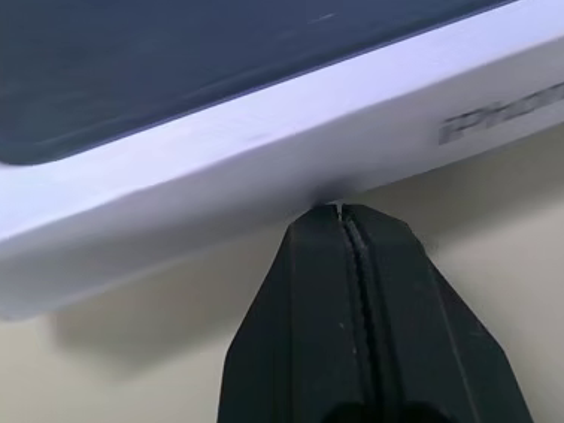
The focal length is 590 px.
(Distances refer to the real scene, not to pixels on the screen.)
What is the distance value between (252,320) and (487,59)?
4.7cm

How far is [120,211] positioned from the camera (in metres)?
0.078

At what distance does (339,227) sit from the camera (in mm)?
81

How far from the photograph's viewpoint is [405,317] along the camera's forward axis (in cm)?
6.6

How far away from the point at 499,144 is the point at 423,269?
0.125ft

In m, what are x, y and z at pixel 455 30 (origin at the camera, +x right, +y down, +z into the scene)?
(0.025, -0.026, 0.082)

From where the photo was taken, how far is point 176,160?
0.254 ft

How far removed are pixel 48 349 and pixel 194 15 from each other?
62mm

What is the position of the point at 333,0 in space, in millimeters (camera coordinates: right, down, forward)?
(8, -32, 87)

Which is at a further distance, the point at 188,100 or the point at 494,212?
the point at 494,212

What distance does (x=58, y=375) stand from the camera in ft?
0.336

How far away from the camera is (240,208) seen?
8.7 cm

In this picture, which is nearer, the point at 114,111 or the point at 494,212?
the point at 114,111

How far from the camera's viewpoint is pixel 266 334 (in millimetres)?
67

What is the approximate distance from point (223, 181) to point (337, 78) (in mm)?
21

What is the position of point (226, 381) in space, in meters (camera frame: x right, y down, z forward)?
(-0.006, 0.018, 0.063)

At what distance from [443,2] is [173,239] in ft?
0.173

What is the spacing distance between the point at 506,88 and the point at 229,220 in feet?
0.149

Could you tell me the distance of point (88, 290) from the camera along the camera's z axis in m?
0.090

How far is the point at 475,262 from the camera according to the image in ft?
0.344
